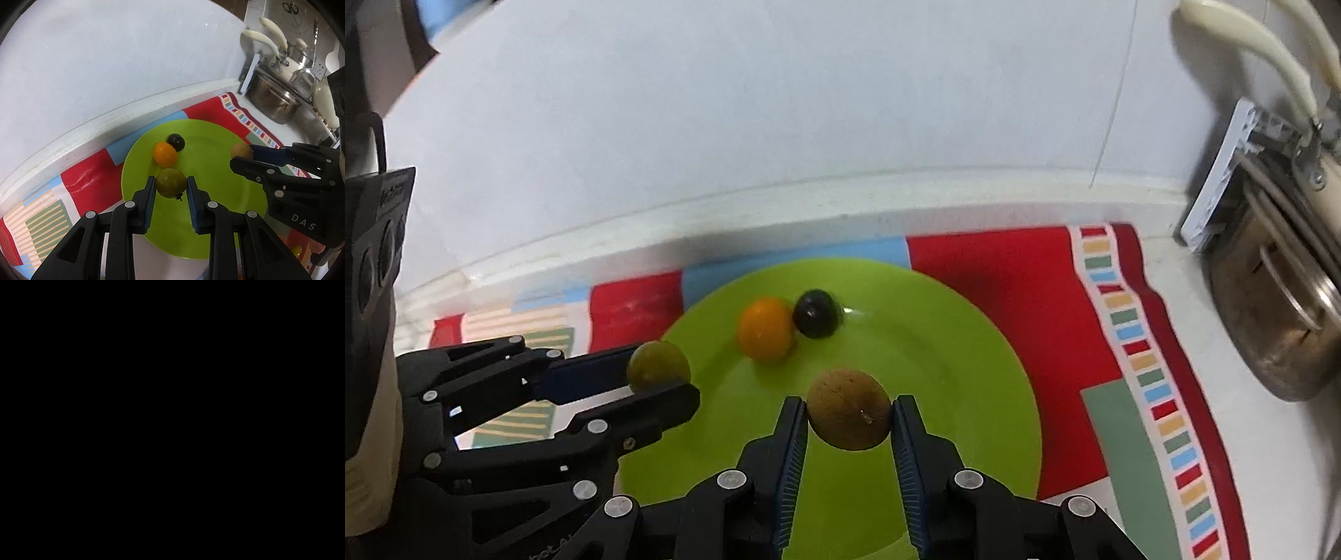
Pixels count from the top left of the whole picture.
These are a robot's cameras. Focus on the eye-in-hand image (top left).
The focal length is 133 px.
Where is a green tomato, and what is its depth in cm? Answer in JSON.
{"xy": [171, 182], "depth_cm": 10.6}
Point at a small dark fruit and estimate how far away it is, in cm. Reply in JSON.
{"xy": [176, 142], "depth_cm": 19.2}
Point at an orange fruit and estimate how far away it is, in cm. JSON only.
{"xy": [165, 155], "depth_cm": 17.4}
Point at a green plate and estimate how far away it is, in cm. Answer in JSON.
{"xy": [190, 243], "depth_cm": 12.0}
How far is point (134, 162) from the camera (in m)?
0.17
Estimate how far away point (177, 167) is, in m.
0.19
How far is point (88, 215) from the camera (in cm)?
6.2
